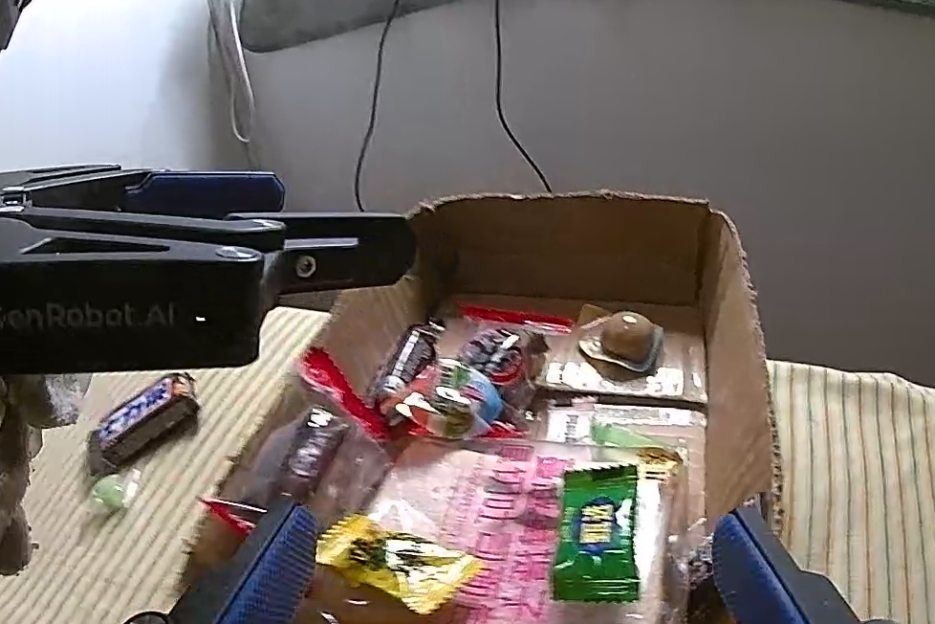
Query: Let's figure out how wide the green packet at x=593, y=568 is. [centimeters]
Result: around 2.2 centimeters
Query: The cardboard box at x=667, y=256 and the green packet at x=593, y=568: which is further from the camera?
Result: the cardboard box
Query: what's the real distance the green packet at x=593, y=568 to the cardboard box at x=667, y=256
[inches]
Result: around 8.0 inches
